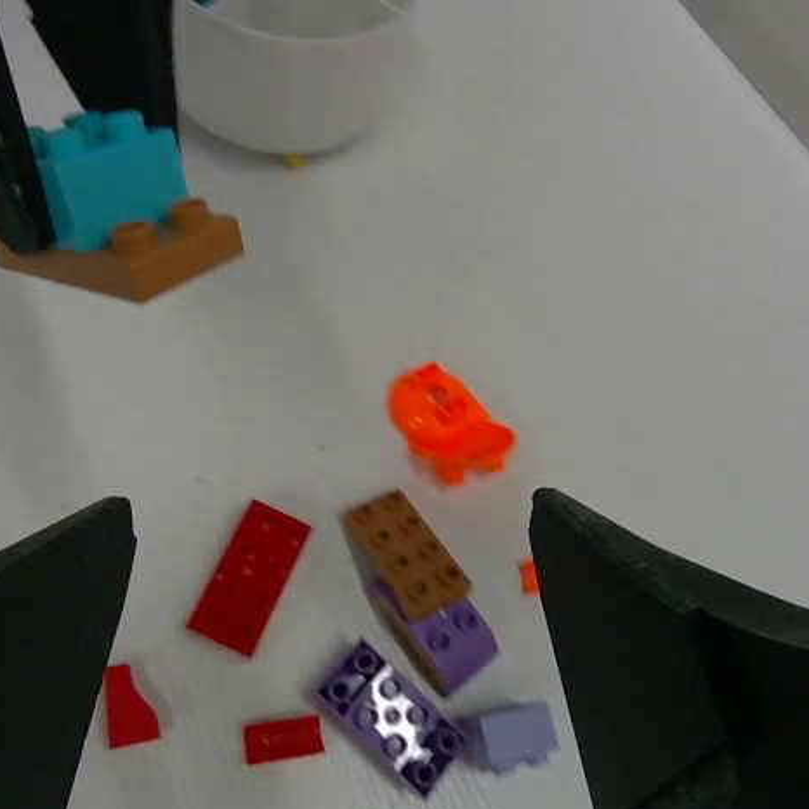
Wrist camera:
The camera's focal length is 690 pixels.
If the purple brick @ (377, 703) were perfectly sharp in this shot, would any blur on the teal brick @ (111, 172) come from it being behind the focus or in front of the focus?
in front of the focus
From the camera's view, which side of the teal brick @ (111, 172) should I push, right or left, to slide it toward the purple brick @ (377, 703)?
left
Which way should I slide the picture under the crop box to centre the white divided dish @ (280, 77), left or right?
right
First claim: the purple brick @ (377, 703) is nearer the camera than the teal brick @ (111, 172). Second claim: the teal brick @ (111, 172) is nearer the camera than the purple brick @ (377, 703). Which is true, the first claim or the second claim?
the second claim
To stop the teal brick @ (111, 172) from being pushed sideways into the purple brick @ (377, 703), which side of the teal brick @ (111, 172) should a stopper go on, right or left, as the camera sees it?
right
